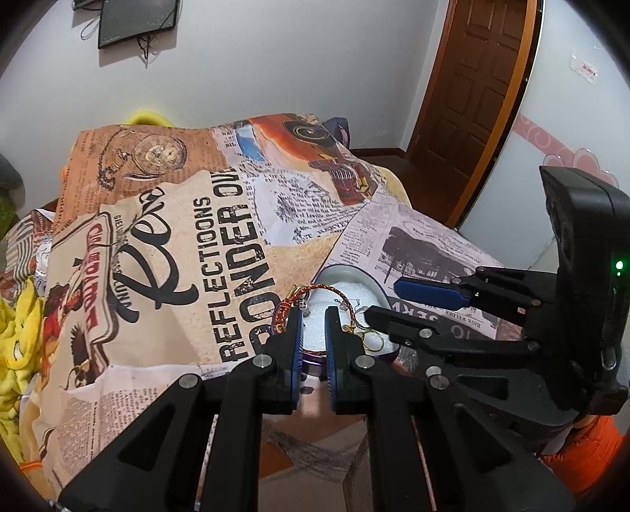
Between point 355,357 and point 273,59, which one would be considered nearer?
point 355,357

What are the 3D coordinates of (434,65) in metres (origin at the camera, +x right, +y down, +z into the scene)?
(0.983, -1.551, 1.360)

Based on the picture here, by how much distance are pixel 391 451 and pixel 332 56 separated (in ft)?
5.506

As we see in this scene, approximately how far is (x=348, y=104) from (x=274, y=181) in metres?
1.503

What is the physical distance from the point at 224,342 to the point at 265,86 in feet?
4.583

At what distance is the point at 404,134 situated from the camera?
1966mm

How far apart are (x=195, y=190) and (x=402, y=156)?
2.207 meters

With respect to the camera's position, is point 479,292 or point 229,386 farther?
point 479,292

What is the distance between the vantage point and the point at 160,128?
1.693 ft

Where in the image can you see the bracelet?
(293, 301)

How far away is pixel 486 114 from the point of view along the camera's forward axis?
1.205m

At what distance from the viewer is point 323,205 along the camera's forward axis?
0.353 metres

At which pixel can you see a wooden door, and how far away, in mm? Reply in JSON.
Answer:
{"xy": [477, 95], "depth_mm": 1196}

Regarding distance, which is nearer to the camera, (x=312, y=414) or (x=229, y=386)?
(x=229, y=386)

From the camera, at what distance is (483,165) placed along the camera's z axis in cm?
90.5

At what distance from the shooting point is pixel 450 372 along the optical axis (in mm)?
89

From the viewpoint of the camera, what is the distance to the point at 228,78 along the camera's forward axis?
3.190 ft

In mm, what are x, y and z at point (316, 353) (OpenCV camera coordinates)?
(1, 71, 164)

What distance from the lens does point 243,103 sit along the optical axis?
1.133 metres
